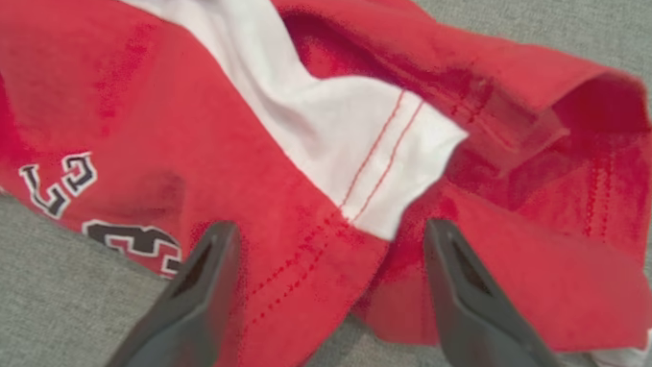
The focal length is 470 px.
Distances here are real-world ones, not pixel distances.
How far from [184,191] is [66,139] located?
47mm

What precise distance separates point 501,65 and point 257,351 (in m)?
0.08

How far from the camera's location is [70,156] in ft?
0.43

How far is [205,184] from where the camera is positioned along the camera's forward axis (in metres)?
0.11

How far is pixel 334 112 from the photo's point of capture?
0.11 meters

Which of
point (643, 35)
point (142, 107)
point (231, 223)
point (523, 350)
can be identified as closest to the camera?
point (523, 350)

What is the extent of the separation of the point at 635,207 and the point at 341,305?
0.306 feet

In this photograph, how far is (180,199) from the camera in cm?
11.6

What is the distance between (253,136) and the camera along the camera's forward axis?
113 mm

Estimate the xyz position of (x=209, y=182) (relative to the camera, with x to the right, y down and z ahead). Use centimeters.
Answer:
(-2.7, 0.0, 11.2)

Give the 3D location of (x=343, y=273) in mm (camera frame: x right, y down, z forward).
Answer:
(4, 20, 105)

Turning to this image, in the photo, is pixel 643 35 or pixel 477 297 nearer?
pixel 477 297

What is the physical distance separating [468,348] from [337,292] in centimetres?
3.2

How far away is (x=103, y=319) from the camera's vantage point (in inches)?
5.91

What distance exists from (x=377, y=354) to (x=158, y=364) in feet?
0.28

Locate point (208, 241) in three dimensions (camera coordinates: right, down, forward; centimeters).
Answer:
(-2.4, 1.2, 9.6)

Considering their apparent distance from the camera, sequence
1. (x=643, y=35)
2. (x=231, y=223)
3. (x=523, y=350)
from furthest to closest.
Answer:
(x=643, y=35), (x=231, y=223), (x=523, y=350)

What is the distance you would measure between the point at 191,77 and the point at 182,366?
72mm

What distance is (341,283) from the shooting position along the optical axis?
105 millimetres

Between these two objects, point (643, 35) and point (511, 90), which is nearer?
point (511, 90)

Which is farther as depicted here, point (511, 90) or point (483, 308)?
point (511, 90)

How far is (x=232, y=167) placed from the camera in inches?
4.41

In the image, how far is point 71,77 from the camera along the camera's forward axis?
0.13m
